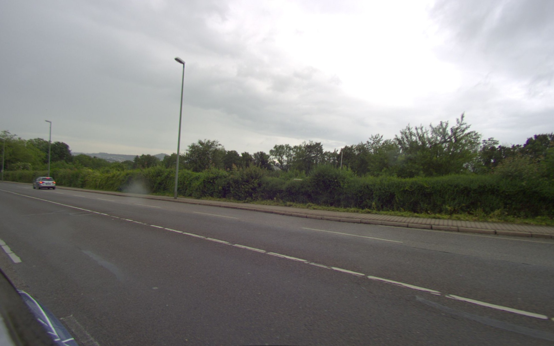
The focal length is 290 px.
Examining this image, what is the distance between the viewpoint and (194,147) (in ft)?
97.0

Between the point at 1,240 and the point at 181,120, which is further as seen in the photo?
the point at 181,120

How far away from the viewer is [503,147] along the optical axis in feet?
192

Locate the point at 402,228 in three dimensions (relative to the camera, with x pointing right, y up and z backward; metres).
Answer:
(4.68, -1.98, -10.40)

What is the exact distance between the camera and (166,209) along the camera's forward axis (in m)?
14.9

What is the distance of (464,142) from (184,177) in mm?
19647

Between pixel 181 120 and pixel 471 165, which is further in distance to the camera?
pixel 181 120

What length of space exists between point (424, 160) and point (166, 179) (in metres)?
20.7

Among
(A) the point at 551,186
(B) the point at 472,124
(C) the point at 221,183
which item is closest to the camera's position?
(A) the point at 551,186

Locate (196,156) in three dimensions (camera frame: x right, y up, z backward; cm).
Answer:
(-781, 154, -2940)

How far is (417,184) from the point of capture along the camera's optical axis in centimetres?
1286

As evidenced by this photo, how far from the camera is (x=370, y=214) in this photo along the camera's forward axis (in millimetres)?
13225

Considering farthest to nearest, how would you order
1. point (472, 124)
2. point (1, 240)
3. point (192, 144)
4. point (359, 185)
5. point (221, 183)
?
1. point (192, 144)
2. point (221, 183)
3. point (472, 124)
4. point (359, 185)
5. point (1, 240)

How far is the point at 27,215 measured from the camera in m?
11.6

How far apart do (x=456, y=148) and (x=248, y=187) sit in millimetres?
12007

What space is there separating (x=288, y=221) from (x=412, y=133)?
34.1 ft

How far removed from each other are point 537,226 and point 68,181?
5328 cm

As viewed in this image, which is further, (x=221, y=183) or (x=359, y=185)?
(x=221, y=183)

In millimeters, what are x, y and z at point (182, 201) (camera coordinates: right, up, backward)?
(-6386, -2065, -20412)

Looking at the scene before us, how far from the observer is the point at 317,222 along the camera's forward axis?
11.7 meters

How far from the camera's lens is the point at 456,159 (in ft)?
55.5

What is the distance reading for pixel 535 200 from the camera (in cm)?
1089

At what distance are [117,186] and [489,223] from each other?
1302 inches
